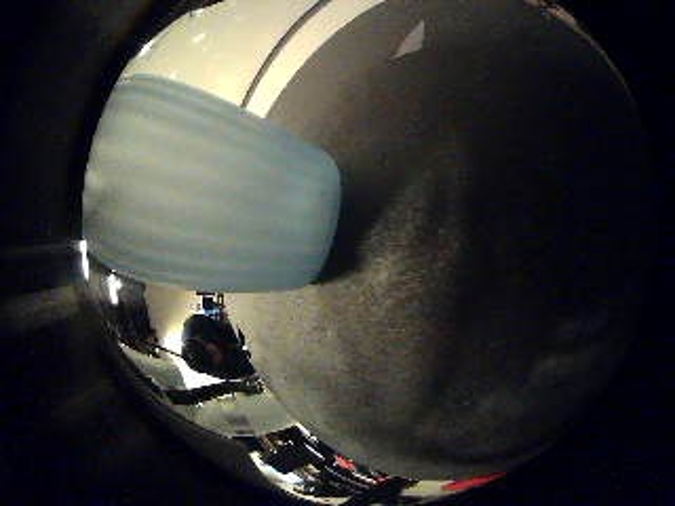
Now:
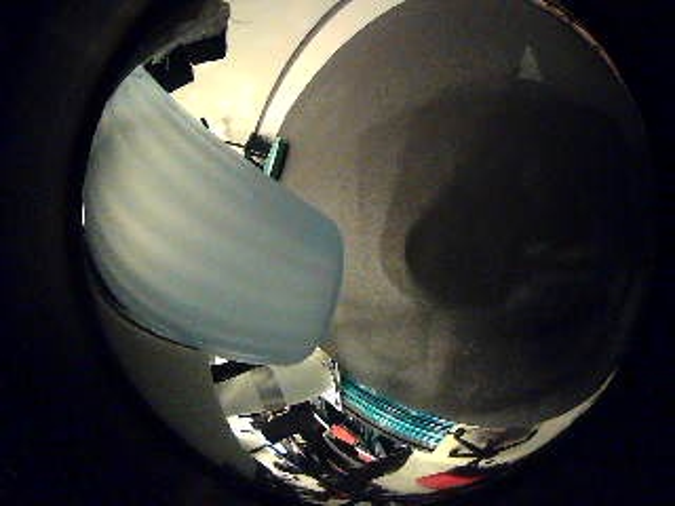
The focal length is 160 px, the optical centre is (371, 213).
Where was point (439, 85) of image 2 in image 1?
[322, 103]
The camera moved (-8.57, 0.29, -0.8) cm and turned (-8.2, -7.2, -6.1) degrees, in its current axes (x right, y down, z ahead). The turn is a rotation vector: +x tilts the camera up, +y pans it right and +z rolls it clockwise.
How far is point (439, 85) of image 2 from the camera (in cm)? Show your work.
Same point in image 1: (322, 103)
Lens distortion: too large to triangulate
Estimated depth ~ 12.3 cm
